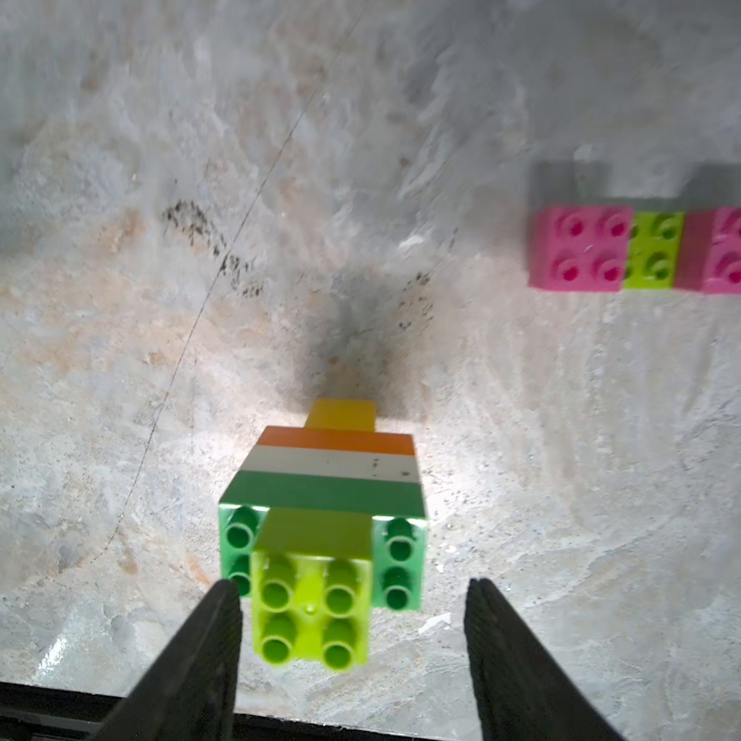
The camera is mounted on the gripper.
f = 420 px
From the end effector fingertips to the lime brick @ (x=312, y=610) it is 0.8 in.
